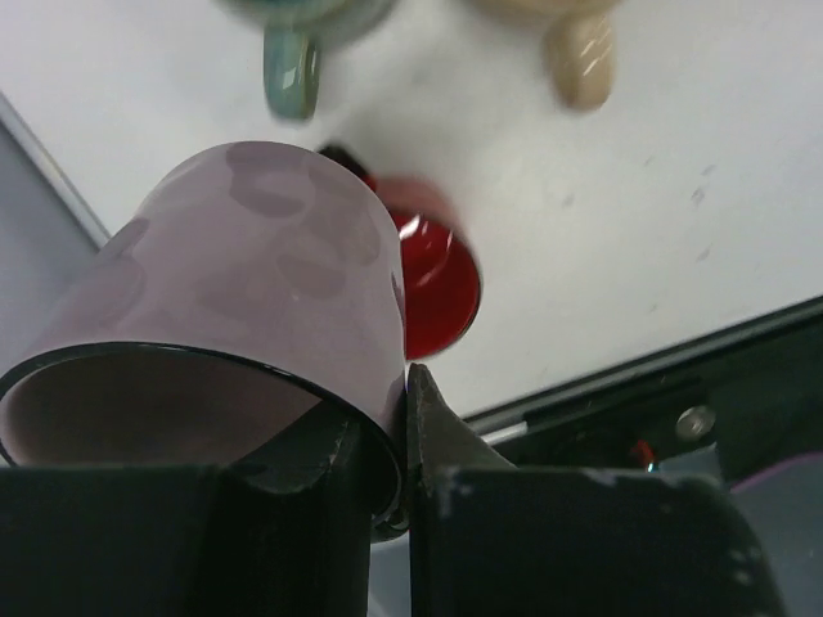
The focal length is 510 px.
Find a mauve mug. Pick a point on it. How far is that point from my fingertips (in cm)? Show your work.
Where the fingertips would meet: pixel (391, 372), depth ≈ 14.9 cm
Mauve mug: pixel (241, 307), depth ≈ 9.4 cm
Forward = object depth - fingertip depth = 9.4 - 14.9 = -5.5 cm
Right of the fingertips ≈ -2.6 cm
Down from the fingertips ≈ -1.8 cm
Straight-line distance = √(forward² + right² + down²) = √((-5.5)² + (-2.6)² + (-1.8)²) = 6.3 cm
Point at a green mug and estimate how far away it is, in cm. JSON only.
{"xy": [301, 28], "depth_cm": 21.6}
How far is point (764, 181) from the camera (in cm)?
31.7
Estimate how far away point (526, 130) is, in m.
0.304
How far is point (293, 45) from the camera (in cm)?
22.2
